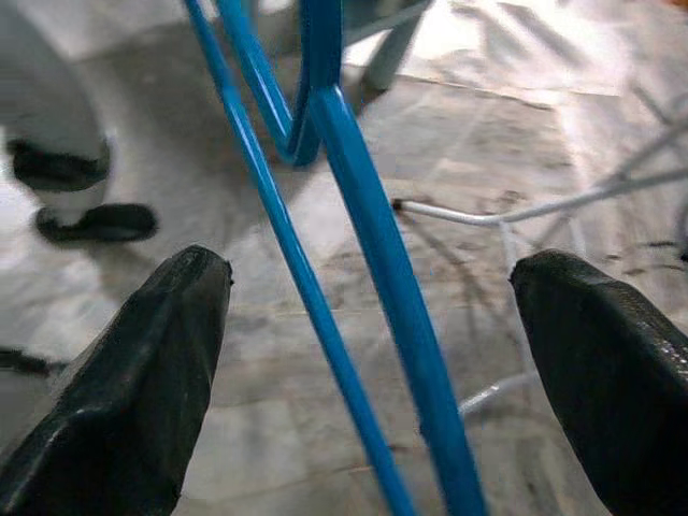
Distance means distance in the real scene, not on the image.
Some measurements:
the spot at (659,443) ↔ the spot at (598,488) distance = 1.8 cm
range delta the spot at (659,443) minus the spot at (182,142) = -81.8 cm
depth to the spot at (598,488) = 7.3 cm
